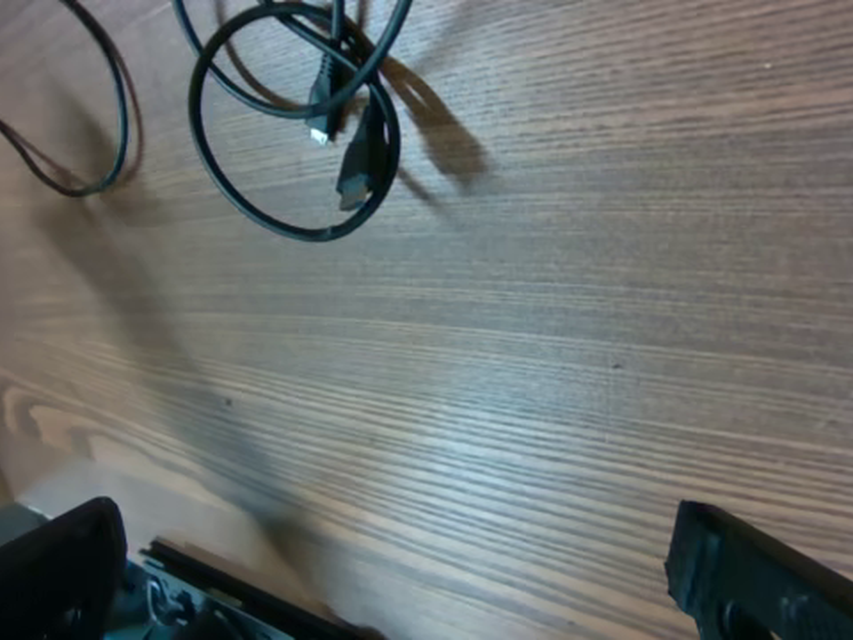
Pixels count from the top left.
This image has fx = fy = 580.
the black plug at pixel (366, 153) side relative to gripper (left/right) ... Left.
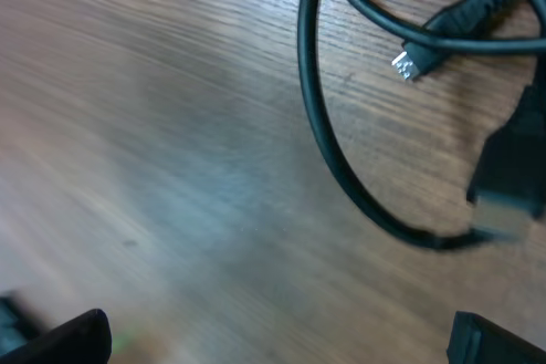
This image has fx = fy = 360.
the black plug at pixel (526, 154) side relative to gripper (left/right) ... Right.
